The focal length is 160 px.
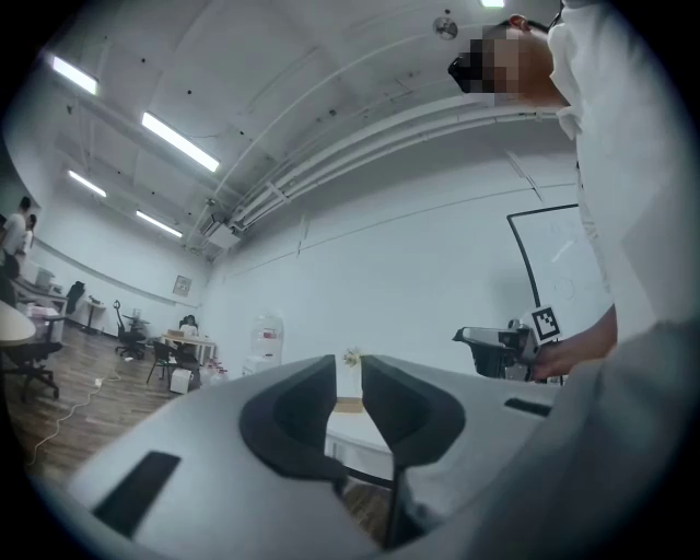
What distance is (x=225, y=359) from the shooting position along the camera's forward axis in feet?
7.21

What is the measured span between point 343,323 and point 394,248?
0.75 meters

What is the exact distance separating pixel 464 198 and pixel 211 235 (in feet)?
13.69

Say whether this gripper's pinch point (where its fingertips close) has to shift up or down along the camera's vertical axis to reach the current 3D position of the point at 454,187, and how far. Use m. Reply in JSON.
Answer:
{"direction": "up", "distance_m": 0.856}

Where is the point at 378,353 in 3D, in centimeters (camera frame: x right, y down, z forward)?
(22.6, 55.3, 110.5)

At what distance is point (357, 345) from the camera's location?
1.22m

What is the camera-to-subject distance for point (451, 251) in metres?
1.08

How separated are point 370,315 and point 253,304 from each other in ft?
6.02

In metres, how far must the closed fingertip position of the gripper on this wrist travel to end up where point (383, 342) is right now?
1.12

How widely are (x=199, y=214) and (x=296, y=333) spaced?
3.83m

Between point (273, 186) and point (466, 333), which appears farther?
point (273, 186)

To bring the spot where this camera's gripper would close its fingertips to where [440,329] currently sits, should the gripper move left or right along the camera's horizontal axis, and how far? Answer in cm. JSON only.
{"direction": "right", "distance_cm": 59.0}

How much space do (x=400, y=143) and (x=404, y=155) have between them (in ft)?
1.73

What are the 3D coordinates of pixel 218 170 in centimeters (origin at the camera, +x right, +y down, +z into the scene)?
(-224.2, -185.7, 213.5)

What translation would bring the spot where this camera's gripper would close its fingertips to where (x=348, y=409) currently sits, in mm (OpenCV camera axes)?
(-2, 598, 569)

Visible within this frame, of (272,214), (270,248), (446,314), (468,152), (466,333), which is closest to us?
(466,333)

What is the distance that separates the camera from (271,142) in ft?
6.42

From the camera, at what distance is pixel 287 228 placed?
2.45 m

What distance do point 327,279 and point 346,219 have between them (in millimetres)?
719

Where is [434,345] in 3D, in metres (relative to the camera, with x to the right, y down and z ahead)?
(0.559, 0.439, 0.940)

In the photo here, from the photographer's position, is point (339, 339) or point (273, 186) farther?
point (273, 186)

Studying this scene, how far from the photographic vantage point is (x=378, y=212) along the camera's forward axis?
5.168 ft

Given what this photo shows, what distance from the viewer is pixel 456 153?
1.32m

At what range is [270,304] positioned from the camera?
6.474 ft

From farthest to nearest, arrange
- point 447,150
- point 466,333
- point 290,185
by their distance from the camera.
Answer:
point 290,185
point 447,150
point 466,333

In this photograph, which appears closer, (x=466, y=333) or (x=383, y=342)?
(x=466, y=333)

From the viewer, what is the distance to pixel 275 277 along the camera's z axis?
2.13m
